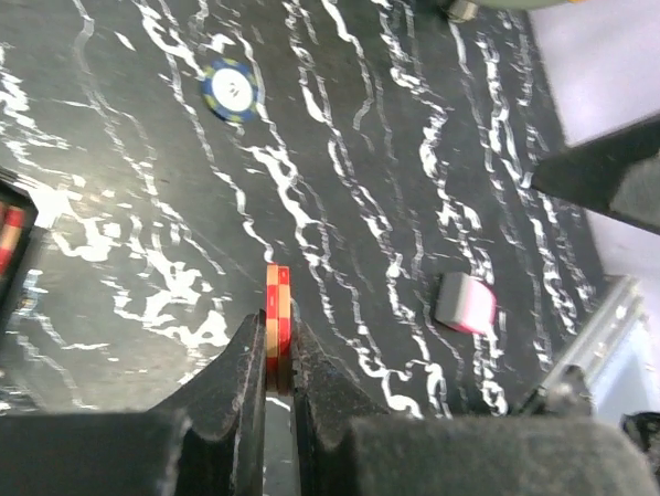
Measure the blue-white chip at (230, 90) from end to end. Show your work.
Real size ≈ 4.0 cm
Opposite edges: (230, 59), (230, 120)
Apparent size = 120 − 59 = 61 px
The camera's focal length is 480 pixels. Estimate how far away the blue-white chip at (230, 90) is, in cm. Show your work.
Depth = focal length × real size ÷ apparent size = 480 × 4.0 ÷ 61 = 31.5 cm
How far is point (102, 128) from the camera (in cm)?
25.8
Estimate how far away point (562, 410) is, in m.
0.50
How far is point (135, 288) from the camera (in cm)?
26.4
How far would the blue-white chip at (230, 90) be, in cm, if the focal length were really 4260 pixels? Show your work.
Depth = focal length × real size ÷ apparent size = 4260 × 4.0 ÷ 61 = 279.3 cm
